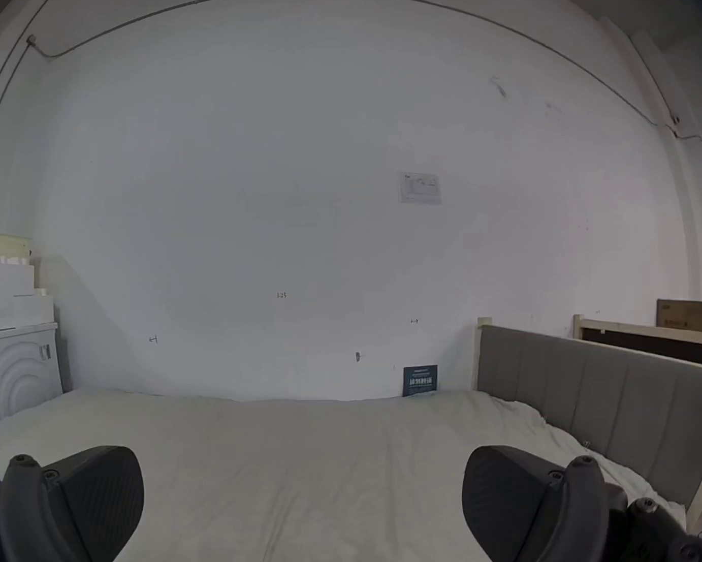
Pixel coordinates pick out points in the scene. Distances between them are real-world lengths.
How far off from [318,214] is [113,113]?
146.1 centimetres

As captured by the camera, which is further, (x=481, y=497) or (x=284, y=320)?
(x=284, y=320)

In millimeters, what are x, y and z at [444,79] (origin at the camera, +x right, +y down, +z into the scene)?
(611, -1216, 1448)

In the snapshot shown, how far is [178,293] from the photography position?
1171 mm

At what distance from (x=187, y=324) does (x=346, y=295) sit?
747 millimetres

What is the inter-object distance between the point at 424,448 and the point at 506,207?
1.317 m

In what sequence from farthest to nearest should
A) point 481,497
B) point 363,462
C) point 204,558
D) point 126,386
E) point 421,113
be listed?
point 421,113 > point 126,386 > point 363,462 > point 204,558 > point 481,497

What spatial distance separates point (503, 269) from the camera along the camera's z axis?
4.673 ft

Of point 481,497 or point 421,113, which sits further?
point 421,113

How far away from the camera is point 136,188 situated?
1.165m

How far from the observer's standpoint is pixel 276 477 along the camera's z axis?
1.851 feet

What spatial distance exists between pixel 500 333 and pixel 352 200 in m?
0.876

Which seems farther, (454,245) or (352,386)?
(454,245)

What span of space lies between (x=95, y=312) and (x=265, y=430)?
112.9 centimetres

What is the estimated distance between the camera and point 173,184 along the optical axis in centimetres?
120.0

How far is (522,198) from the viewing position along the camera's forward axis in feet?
4.854

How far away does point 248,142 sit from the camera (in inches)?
49.90

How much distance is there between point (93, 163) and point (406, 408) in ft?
6.813

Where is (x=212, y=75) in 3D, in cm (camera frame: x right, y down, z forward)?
(-72.0, -121.4, 126.3)

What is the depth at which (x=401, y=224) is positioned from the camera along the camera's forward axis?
4.430 ft

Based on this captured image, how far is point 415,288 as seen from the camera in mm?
1342

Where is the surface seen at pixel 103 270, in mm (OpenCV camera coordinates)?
(-1251, -96, 1107)

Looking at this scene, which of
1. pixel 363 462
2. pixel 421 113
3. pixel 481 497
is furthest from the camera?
pixel 421 113
